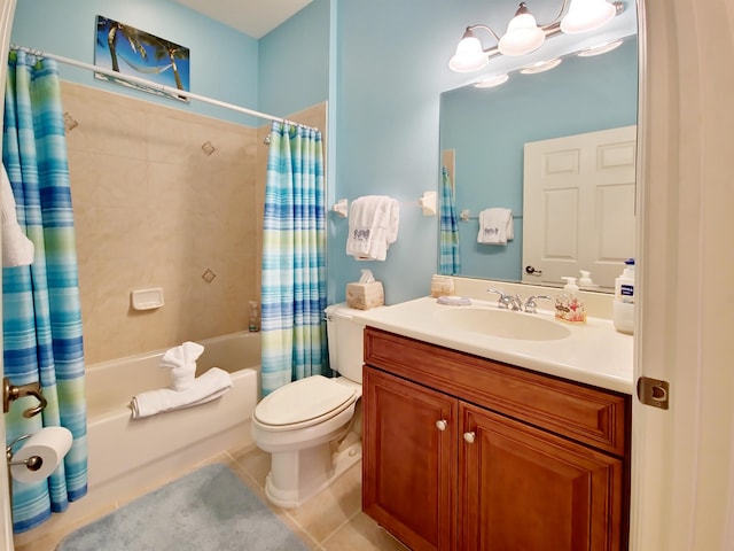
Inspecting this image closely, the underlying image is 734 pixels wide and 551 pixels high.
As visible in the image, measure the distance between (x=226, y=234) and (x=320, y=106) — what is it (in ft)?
3.70

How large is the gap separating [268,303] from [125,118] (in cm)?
143

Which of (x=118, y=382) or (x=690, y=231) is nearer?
(x=690, y=231)

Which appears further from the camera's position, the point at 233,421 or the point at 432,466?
the point at 233,421

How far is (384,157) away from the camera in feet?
6.20

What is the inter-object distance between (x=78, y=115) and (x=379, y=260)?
1840 millimetres

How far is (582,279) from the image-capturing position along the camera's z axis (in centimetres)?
128

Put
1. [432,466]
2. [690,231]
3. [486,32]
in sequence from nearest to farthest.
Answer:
[690,231]
[432,466]
[486,32]

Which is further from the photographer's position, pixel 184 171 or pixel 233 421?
pixel 184 171

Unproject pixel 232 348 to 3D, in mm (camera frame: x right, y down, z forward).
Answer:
(-988, 534, 2494)

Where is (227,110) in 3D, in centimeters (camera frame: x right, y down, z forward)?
(-102, -120, 248)

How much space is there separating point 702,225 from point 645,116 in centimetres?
18

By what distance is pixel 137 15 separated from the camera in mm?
2047

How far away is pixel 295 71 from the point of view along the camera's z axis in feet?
7.61

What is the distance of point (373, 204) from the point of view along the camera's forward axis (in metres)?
1.80

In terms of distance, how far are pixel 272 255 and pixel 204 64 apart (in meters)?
1.56

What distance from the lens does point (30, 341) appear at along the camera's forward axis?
1229 millimetres

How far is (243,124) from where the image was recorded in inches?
101

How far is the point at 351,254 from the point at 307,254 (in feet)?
1.03

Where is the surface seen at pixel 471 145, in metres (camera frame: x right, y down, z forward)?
(0.48, -0.60, 1.56)

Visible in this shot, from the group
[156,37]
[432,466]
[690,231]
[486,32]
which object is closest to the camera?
[690,231]

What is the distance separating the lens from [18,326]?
1.21 metres

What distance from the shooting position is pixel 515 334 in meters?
1.29
